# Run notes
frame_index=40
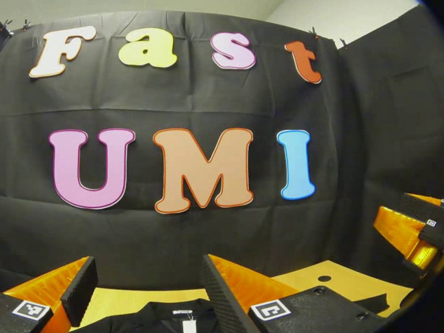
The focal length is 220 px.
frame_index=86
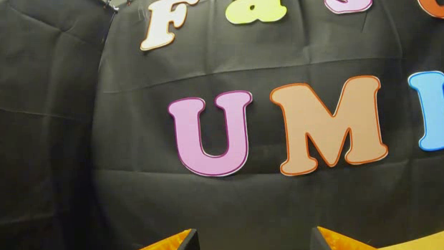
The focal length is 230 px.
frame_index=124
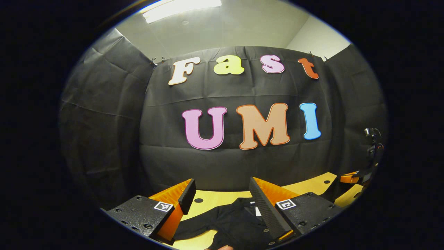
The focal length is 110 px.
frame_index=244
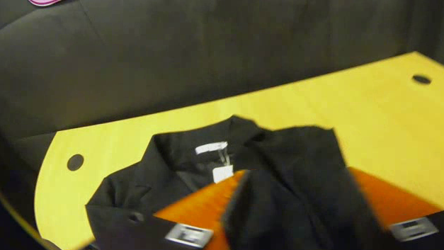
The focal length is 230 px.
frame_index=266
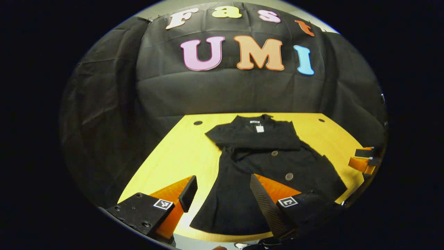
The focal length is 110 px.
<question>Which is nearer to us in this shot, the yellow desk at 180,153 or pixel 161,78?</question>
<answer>the yellow desk at 180,153</answer>
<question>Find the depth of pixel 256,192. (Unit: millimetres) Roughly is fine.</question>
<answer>101 millimeters</answer>
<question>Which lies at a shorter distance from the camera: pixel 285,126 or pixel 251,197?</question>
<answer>pixel 251,197</answer>
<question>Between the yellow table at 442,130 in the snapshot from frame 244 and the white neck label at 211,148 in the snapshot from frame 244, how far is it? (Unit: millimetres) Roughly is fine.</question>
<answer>402 millimeters</answer>
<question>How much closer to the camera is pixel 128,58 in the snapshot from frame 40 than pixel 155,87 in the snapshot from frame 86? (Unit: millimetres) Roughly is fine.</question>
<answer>165 millimeters</answer>
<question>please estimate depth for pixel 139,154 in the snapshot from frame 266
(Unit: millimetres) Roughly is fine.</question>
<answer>588 millimeters</answer>
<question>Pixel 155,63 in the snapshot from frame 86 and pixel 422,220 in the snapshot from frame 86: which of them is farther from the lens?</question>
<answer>pixel 155,63 in the snapshot from frame 86</answer>
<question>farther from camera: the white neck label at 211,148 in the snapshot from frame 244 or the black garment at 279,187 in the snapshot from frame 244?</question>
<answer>the white neck label</answer>
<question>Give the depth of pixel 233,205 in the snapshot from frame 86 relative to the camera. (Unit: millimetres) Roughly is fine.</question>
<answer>649 millimeters</answer>
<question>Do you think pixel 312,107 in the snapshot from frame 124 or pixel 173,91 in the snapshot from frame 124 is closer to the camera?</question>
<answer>pixel 312,107 in the snapshot from frame 124</answer>
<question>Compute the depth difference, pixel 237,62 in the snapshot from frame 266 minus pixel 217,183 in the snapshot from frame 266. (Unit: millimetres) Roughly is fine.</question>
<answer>328 millimeters</answer>
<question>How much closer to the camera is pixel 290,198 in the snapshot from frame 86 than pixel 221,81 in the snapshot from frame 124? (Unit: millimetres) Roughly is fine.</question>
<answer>92 millimeters</answer>
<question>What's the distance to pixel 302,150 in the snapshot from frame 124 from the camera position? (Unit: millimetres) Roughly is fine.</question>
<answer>529 millimeters</answer>
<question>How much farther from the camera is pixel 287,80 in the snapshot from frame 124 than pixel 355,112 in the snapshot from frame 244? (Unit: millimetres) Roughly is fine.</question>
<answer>235 millimeters</answer>
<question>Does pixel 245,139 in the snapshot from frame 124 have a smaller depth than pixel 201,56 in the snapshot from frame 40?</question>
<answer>yes</answer>
